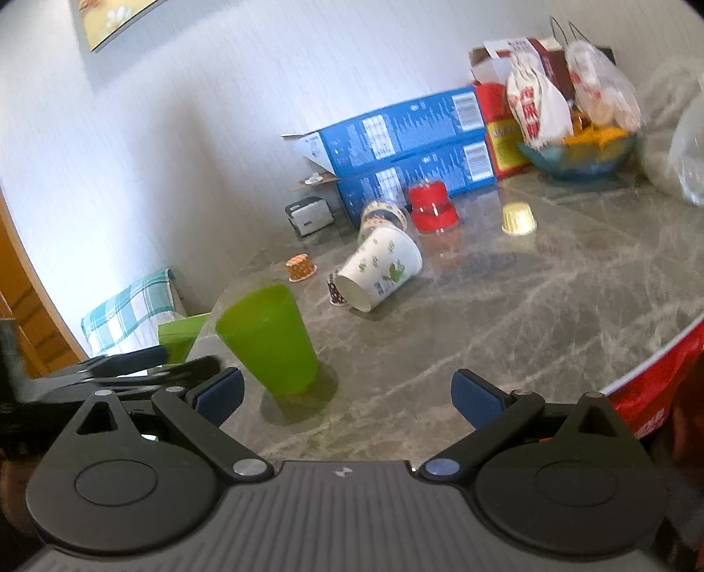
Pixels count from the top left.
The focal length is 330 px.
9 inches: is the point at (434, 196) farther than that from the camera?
yes
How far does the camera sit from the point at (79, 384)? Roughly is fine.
~14 centimetres
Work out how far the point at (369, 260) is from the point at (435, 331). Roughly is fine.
~11 centimetres
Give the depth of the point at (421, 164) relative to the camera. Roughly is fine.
~59 centimetres
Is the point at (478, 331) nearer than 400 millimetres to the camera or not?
yes
